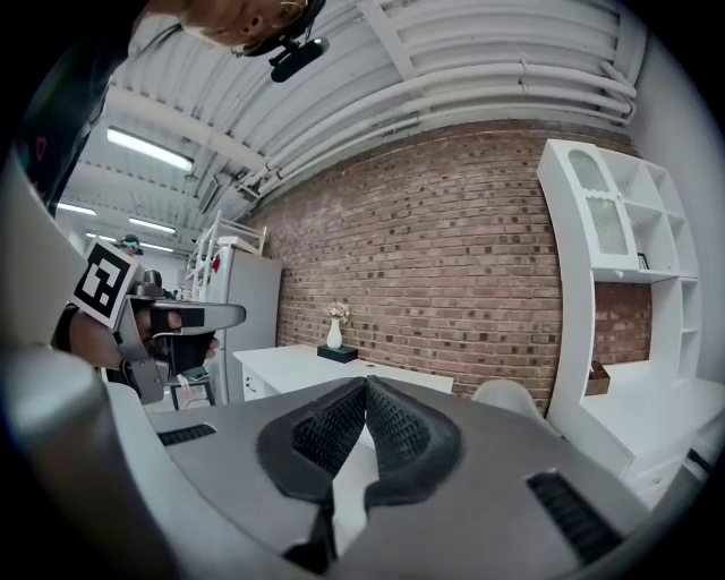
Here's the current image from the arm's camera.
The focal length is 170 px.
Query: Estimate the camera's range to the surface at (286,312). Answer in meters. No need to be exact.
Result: 1.7
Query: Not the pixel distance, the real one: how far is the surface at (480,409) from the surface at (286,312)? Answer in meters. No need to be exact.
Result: 1.8
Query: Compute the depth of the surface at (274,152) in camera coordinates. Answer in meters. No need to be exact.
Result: 1.7
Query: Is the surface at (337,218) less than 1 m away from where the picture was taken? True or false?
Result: false
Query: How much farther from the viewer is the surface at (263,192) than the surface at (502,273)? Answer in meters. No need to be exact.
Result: 1.1
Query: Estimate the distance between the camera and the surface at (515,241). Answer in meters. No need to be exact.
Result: 0.8
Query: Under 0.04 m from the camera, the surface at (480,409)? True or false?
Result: false
